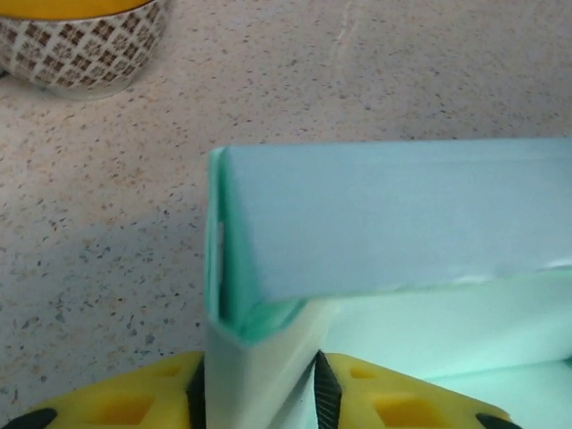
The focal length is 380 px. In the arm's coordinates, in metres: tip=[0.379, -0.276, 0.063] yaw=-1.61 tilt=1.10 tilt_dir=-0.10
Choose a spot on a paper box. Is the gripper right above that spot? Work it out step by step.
Paper box: at (387, 210)
Spot straight below the gripper: (264, 372)
Error right in the image ≈ 0.015 m
Error up in the image ≈ 0.016 m
Image right, in the arm's axes = (cos(yaw), sin(yaw)) = (cos(-1.61), sin(-1.61)) = (-0.039, -0.999)
Image up, in the arm's axes = (-sin(yaw), cos(yaw)) = (0.999, -0.039)
Move = error right × image right + error up × image up = 0.015 × (-0.039, -0.999) + 0.016 × (0.999, -0.039) = (0.015, -0.016) m
Goal = tip + move = (0.379, -0.276) + (0.015, -0.016) = (0.394, -0.292) m
Length of the move = √(0.015² + (-0.016)²) = 0.022 m
Lined up (within 0.02 m)? 0.022 ≥ 0.02, so no
